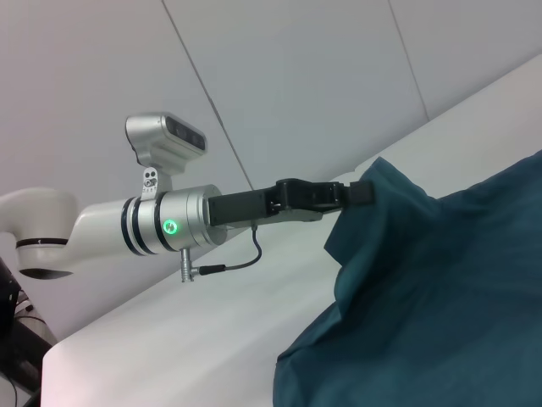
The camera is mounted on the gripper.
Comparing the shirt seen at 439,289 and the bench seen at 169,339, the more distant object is the bench.
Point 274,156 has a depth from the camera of 94.1 centimetres.
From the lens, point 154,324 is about 73.7 centimetres away.
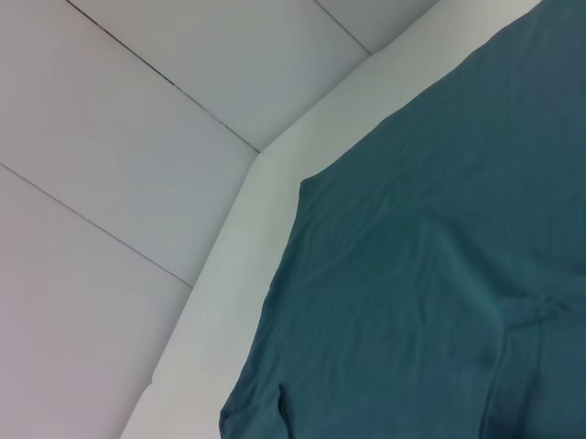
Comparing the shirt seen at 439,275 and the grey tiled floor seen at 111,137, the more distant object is the grey tiled floor.
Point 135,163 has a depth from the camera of 112.0 centimetres.
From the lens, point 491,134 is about 53.1 centimetres away.
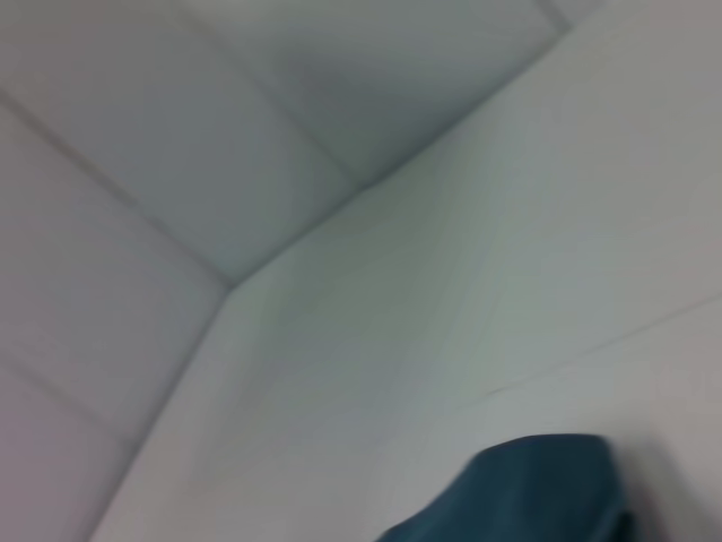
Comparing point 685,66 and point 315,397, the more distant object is point 315,397.
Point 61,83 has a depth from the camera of 111.0 centimetres.
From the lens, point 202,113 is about 108.7 centimetres away.
